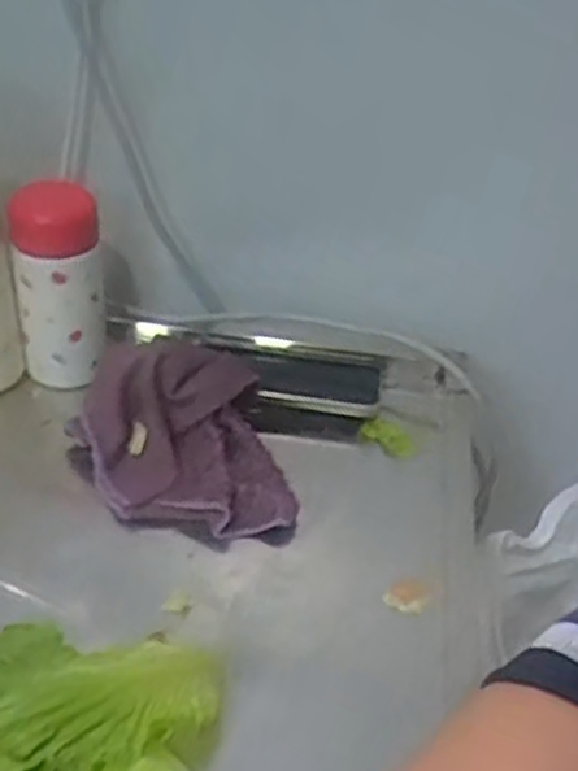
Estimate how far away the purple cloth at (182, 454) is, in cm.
67.7
